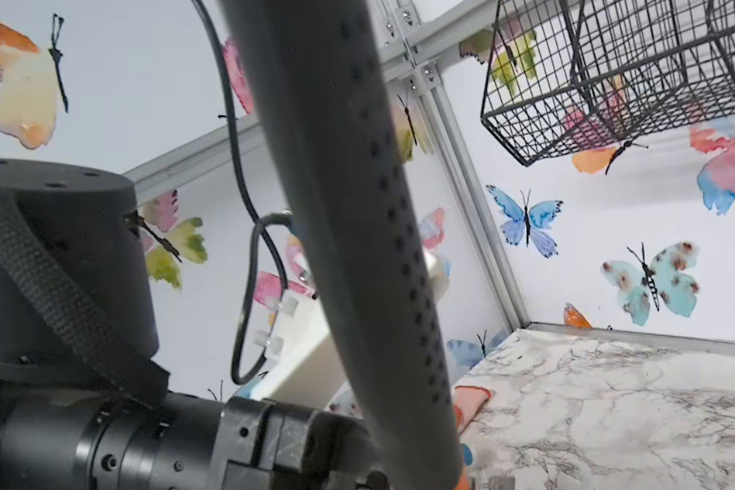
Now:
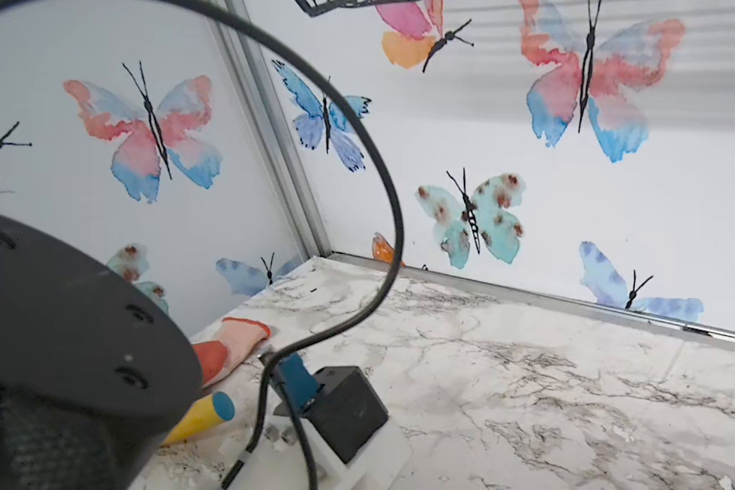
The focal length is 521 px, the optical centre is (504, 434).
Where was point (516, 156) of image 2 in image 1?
[690, 227]
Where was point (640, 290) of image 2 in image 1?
out of view
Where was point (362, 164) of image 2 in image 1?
[556, 251]
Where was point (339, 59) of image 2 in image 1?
[536, 176]
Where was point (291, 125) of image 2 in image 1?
[499, 229]
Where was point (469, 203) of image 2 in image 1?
[648, 270]
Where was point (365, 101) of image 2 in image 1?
[558, 203]
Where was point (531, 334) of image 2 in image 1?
[712, 379]
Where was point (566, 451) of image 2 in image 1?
out of view
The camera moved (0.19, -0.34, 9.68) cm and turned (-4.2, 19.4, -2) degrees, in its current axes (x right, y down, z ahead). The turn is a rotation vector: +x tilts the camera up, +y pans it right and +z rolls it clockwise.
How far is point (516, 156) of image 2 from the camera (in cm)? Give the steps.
Match in image 1: (690, 227)
Lens distortion: small, but non-square pixels can throw off triangulation
Depth ≈ 52.5 cm
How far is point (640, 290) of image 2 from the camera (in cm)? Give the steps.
Match in image 1: out of view, so can't triangulate
Depth ≈ 53.5 cm
